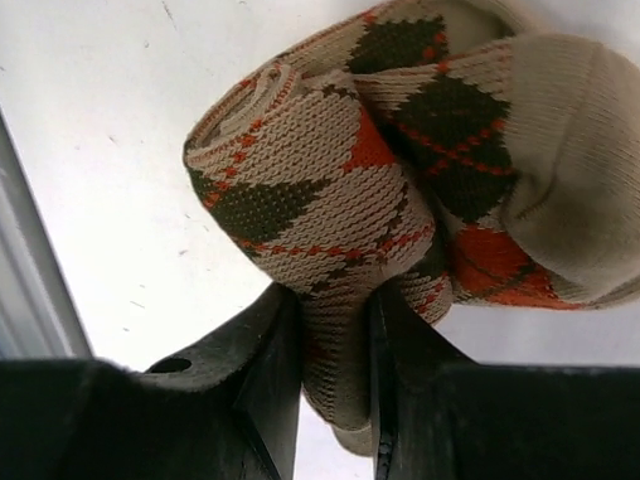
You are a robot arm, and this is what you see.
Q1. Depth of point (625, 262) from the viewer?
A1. 0.091m

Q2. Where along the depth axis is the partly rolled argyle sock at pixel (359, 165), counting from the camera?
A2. 0.101m

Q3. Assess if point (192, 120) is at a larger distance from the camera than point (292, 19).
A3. Yes

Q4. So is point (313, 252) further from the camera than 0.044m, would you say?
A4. Yes

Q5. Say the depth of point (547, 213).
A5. 0.094m

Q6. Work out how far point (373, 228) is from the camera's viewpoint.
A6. 0.105m

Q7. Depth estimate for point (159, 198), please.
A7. 0.189m

